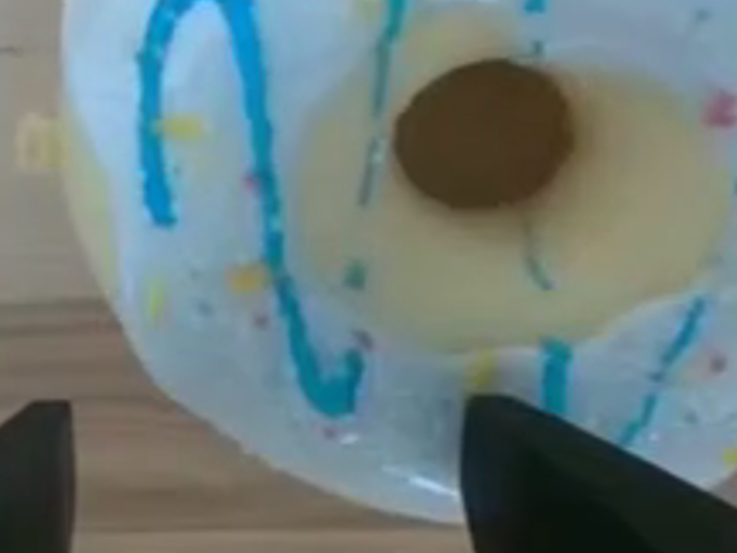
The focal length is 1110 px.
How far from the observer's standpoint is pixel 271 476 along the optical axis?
14.2cm

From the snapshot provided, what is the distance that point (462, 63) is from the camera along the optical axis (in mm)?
95

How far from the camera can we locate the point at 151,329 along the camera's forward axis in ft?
0.345

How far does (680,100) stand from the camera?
0.096 m

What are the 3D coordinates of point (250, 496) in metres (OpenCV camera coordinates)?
(-0.016, 0.028, 0.143)

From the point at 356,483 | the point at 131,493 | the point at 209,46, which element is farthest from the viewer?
the point at 131,493

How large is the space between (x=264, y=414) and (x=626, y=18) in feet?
0.162

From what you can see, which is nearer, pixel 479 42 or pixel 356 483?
pixel 479 42

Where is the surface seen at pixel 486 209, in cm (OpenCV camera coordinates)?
(1.0, -0.6, 10.4)

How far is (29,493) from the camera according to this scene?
3.19 inches

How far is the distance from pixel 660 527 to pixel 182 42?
0.053 meters

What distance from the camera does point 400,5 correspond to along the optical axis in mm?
92

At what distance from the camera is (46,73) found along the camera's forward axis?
0.119m

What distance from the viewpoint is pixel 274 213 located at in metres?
0.100

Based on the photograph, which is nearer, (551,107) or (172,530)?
(551,107)

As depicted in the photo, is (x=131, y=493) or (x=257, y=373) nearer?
(x=257, y=373)

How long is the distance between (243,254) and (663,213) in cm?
3.7

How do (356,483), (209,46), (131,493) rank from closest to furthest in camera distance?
1. (209,46)
2. (356,483)
3. (131,493)

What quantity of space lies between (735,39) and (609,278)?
0.023m

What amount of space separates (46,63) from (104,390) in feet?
0.138

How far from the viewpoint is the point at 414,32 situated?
0.304ft

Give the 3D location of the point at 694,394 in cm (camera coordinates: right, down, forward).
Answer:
(2.9, 1.1, 10.8)
